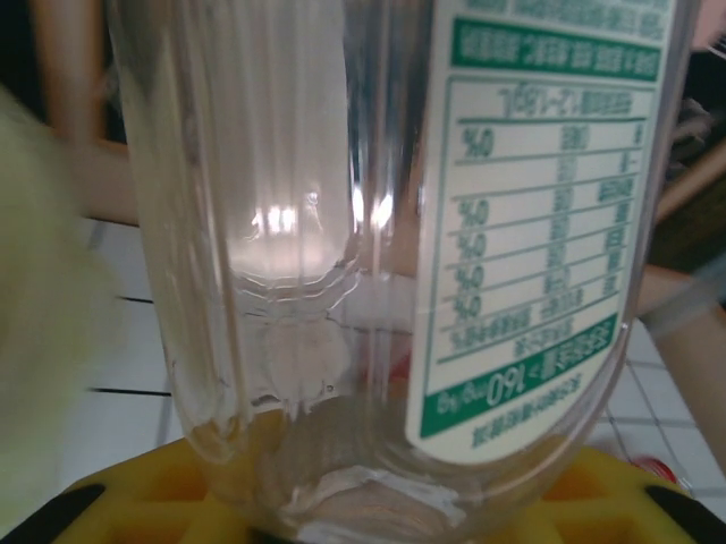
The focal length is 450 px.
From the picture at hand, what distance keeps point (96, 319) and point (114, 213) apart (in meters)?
0.130

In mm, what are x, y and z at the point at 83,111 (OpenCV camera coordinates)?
(-253, -148, 404)

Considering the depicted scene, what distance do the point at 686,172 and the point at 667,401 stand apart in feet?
1.262

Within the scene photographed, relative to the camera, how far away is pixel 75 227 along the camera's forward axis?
0.490 m

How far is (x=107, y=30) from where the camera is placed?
0.353 metres

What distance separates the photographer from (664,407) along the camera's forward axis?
71.1 centimetres

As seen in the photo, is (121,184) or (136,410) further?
(121,184)

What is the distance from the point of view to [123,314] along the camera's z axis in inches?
17.93

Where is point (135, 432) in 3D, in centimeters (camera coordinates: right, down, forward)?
(-20.1, 14.1, 39.8)

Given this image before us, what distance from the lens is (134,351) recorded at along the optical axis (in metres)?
0.438

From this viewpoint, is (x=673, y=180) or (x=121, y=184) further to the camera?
(x=673, y=180)

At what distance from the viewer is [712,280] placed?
2.489ft

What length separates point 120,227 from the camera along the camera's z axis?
51.2cm

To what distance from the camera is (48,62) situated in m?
0.368

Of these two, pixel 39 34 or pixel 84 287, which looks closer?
pixel 39 34

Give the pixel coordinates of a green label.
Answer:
(522, 238)

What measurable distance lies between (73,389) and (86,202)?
20.6 centimetres

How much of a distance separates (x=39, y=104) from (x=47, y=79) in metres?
0.029
